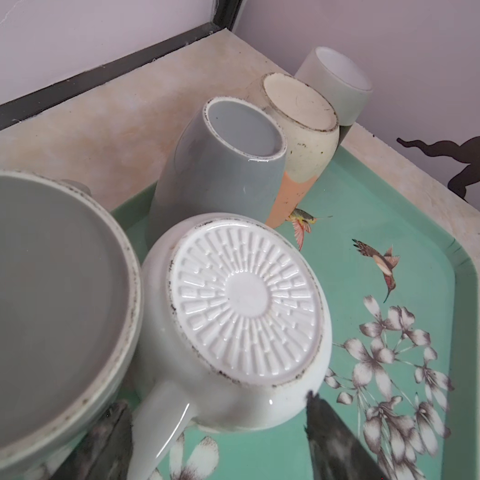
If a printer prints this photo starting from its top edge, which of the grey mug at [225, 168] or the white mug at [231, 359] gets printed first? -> the grey mug
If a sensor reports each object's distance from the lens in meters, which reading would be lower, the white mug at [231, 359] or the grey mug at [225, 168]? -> the white mug
